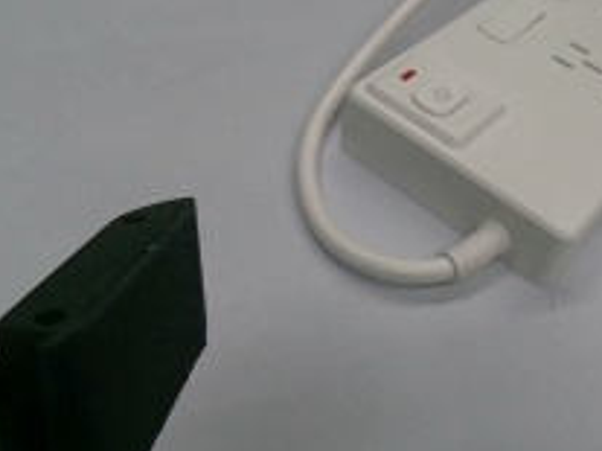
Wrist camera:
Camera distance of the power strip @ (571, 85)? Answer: 206 mm
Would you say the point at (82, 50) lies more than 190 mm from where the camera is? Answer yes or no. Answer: yes
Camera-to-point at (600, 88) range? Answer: 205 mm
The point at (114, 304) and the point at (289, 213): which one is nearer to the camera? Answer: the point at (114, 304)
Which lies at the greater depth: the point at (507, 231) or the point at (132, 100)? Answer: the point at (132, 100)
